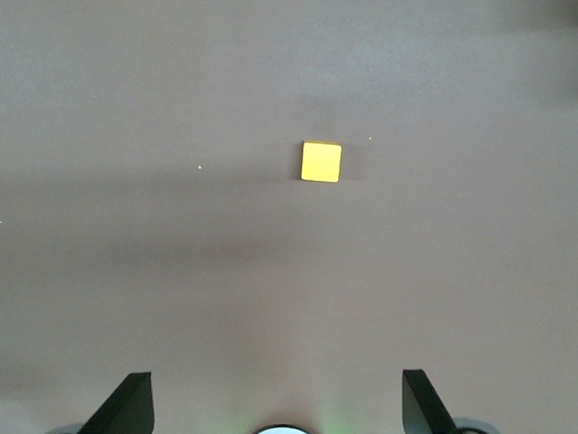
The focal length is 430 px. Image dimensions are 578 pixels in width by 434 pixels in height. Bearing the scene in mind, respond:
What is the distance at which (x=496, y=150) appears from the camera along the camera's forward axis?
596mm

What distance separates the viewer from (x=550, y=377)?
2.265 feet

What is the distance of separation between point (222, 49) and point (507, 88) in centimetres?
39.3

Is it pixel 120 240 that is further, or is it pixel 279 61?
pixel 120 240

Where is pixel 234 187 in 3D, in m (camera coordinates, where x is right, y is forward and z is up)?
(-0.079, 0.624, 0.042)

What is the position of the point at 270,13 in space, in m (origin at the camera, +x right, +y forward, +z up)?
(-0.023, 0.561, 0.267)

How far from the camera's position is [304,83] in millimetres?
583

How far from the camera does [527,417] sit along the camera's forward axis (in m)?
0.712

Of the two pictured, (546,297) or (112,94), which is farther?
(546,297)

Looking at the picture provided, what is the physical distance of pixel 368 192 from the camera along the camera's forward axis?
619mm

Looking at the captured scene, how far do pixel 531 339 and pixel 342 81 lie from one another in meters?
0.513

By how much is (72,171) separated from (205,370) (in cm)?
37.6

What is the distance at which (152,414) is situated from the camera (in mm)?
155

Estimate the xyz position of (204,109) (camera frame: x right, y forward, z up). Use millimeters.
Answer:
(-118, 596, 150)

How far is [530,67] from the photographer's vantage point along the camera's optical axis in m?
0.565

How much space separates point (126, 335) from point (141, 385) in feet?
2.005

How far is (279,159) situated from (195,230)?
16.7 centimetres

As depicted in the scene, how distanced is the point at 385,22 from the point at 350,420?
0.635 m

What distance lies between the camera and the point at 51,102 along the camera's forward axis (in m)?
0.601

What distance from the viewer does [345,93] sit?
584mm

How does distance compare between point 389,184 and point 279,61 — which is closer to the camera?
point 279,61
